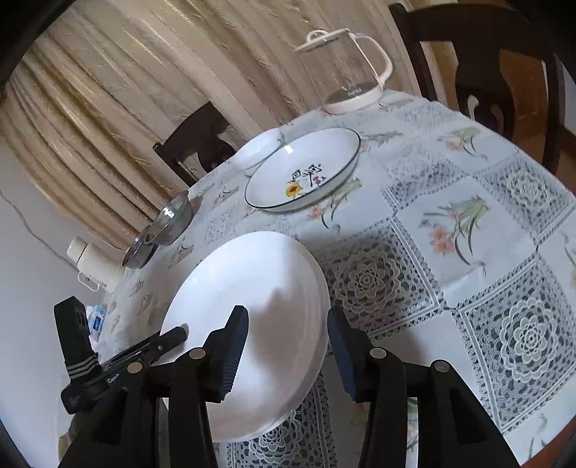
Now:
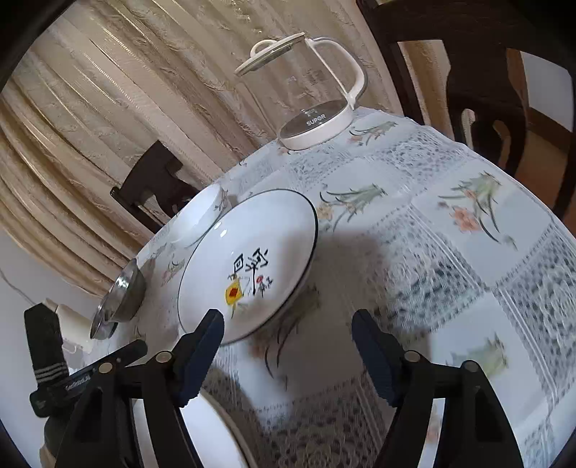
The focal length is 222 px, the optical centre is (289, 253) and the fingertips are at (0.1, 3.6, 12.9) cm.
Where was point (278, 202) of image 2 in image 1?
[333, 134]
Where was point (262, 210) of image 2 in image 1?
[317, 141]
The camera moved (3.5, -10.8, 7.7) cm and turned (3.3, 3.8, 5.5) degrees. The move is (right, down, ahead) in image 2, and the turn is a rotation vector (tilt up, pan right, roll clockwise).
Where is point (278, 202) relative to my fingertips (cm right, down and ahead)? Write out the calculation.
Same point in image 1: (333, 134)
Lens distortion: too large to triangulate
Depth by eye ~ 23.0 cm
Right of the camera = (x - centre x) * depth / focal length = (278 - 289) * 23.0 / 222 = -1.1 cm
Down from the camera = (y - centre y) * depth / focal length = (202 - 253) * 23.0 / 222 = -5.3 cm
From the fingertips = (right, down, depth) - fingertips = (-1.1, -5.3, 23.0) - (0.1, 3.6, 12.9) = (-1.2, -8.9, 10.1) cm
Between the fingers? no
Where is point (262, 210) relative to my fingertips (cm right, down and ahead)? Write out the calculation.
Same point in image 1: (317, 141)
Lens distortion: too large to triangulate
Depth by eye ~ 24.6 cm
Right of the camera = (x - centre x) * depth / focal length = (262 - 289) * 24.6 / 222 = -3.0 cm
Down from the camera = (y - centre y) * depth / focal length = (210 - 253) * 24.6 / 222 = -4.8 cm
From the fingertips = (right, down, depth) - fingertips = (-3.0, -4.8, 24.6) - (0.1, 3.6, 12.9) = (-3.1, -8.4, 11.7) cm
Between the fingers? no
